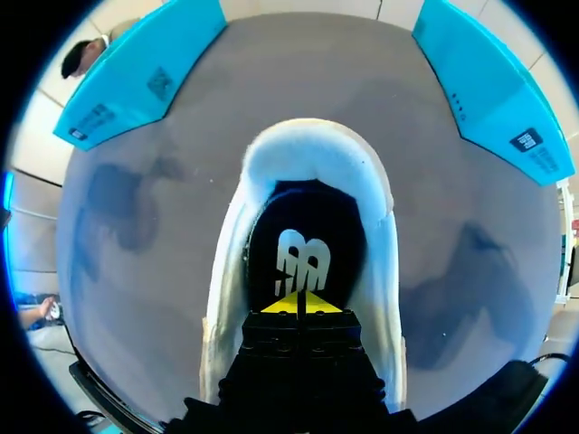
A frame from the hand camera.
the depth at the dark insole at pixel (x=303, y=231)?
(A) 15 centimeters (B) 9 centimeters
B
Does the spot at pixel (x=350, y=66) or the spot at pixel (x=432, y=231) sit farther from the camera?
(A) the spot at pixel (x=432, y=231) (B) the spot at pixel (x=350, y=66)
B
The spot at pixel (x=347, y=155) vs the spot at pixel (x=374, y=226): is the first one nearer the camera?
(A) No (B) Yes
B
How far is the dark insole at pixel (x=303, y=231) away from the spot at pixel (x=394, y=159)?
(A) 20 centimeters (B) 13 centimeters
B
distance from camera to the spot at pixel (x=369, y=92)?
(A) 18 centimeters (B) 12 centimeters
A
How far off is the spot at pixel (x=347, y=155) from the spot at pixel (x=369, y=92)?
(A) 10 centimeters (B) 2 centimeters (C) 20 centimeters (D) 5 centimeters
C
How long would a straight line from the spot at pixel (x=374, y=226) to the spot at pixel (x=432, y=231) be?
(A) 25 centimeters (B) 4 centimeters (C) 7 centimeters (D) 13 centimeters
D
